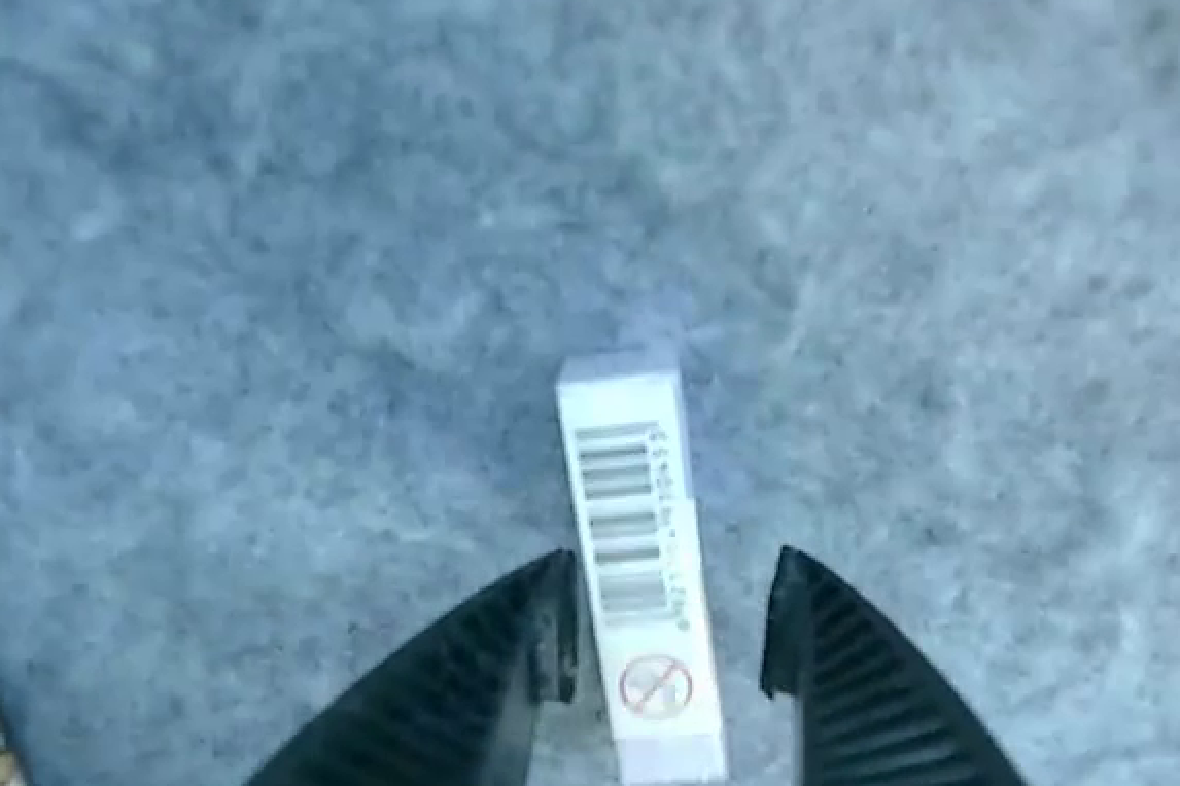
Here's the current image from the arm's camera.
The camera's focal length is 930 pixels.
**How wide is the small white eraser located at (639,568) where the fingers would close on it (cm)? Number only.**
1.6

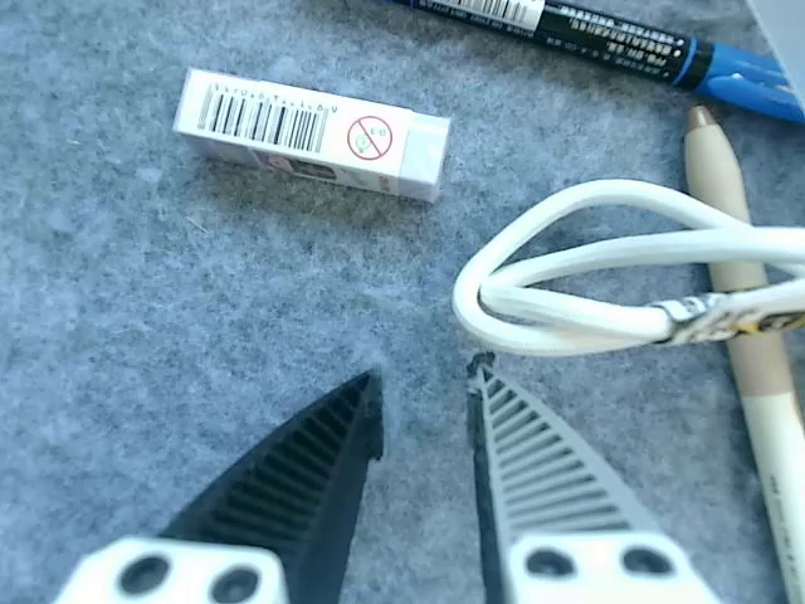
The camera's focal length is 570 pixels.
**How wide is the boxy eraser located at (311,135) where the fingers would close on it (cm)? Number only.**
1.9

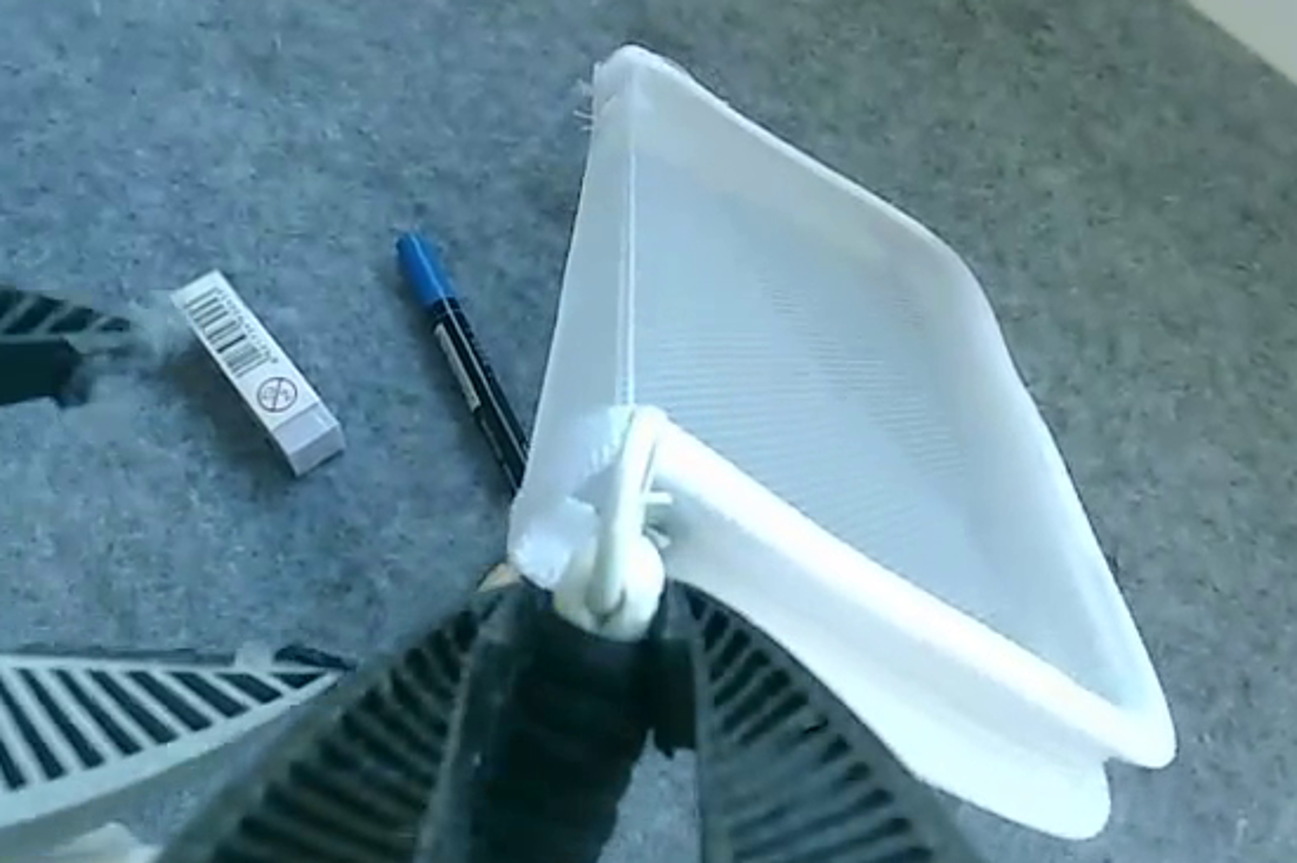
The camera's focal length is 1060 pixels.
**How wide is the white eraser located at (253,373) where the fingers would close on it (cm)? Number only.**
1.6

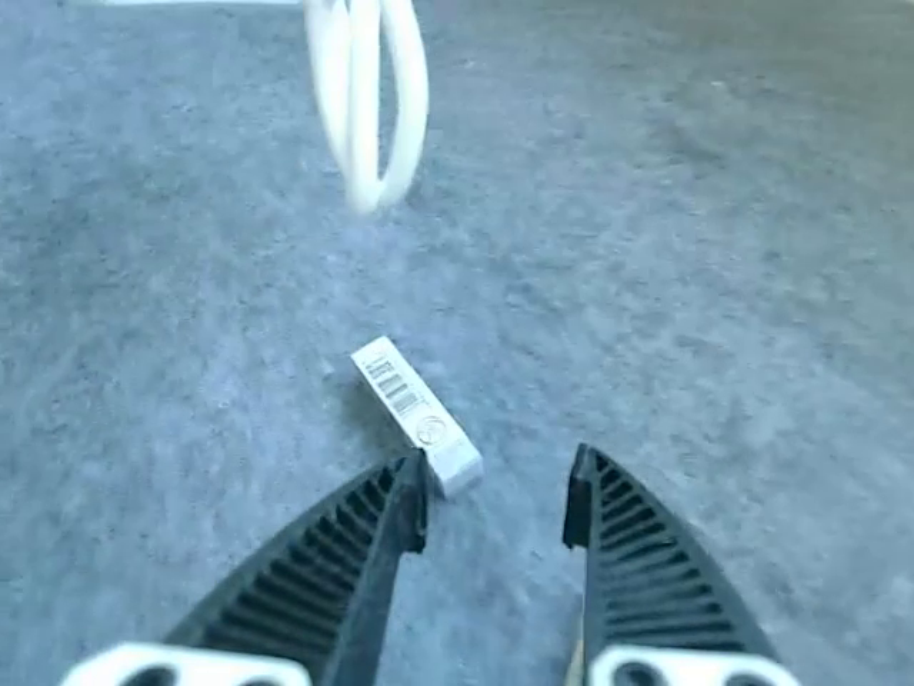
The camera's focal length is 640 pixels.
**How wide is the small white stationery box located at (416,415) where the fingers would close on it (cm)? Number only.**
1.5

